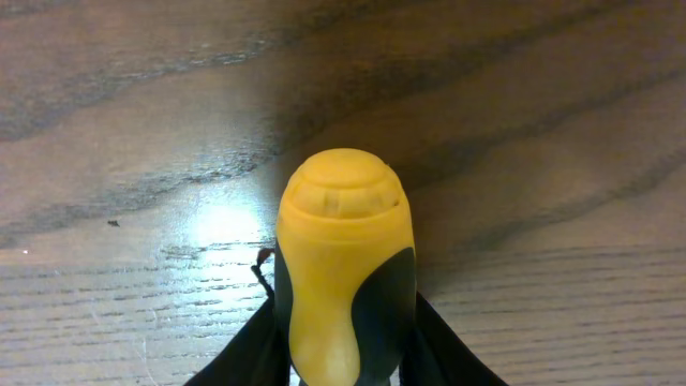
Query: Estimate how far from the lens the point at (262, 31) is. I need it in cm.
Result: Roughly 7.1cm.
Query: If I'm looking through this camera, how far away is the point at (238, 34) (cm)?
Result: Roughly 7.1cm.
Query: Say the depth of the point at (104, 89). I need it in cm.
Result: Roughly 7.7cm.
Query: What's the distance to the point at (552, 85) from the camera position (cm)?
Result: Roughly 7.3cm.
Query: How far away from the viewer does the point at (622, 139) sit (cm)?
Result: Roughly 7.7cm.
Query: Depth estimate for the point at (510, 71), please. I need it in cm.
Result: Roughly 7.2cm.
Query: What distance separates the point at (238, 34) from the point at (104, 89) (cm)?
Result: Roughly 3.3cm.
